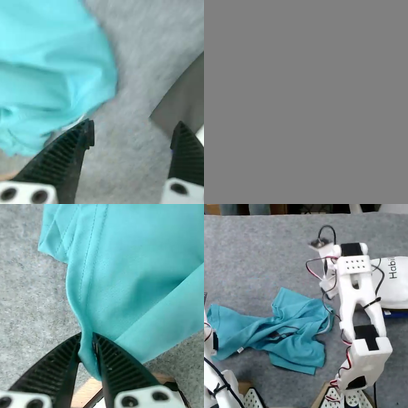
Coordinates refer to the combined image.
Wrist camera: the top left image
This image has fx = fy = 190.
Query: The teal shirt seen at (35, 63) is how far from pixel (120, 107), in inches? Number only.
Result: 3.8
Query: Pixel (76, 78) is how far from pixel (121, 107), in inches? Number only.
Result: 2.2
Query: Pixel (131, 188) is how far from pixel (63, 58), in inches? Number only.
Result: 7.8
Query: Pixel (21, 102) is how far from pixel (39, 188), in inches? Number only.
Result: 5.7
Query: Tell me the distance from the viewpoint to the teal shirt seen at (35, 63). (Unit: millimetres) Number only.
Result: 191
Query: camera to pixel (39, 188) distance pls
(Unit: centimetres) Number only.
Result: 7.4
